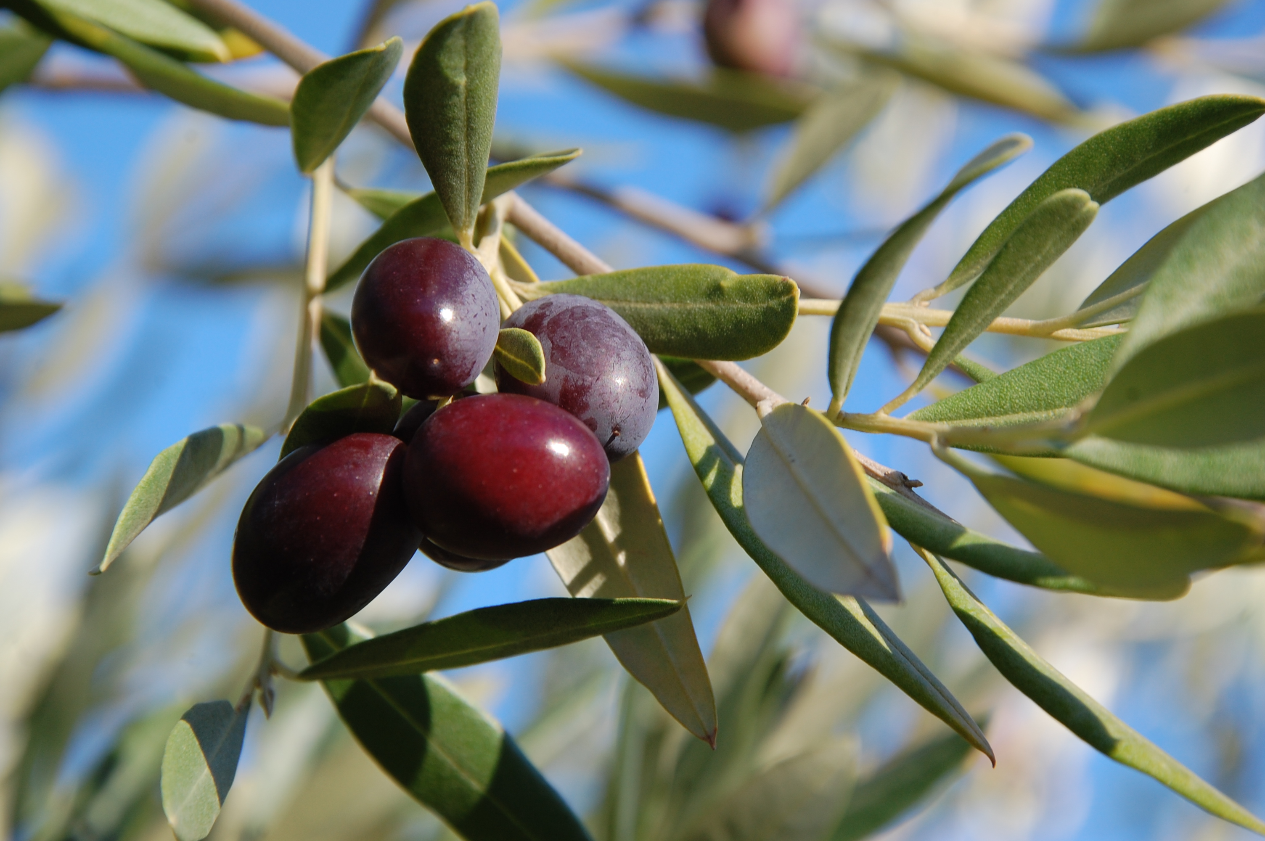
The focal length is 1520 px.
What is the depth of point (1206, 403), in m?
0.132
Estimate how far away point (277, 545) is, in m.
0.155
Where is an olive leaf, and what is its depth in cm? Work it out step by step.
Pixel: (795, 588)
Opposite edges: (658, 368), (988, 755)
Size in the image = √((988 - 658)² + (755 - 368)²) = 509 px
True size ≈ 5.5 cm
Distance = focal length × true size / size in the image = 1520 × 5.5 / 509 = 16.4 cm
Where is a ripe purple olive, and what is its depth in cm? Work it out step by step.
Pixel: (502, 476)
Opposite edges: (404, 481), (609, 471)
Size in the image = √((609 - 404)² + (481 - 471)²) = 205 px
True size ≈ 2.0 cm
Distance = focal length × true size / size in the image = 1520 × 2.0 / 205 = 14.8 cm
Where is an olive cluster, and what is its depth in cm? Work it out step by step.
Pixel: (445, 450)
Opposite edges: (244, 602), (612, 314)
Size in the image = √((612 - 244)² + (602 - 314)²) = 467 px
True size ≈ 4.8 cm
Distance = focal length × true size / size in the image = 1520 × 4.8 / 467 = 15.6 cm
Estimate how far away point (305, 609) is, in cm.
15.6
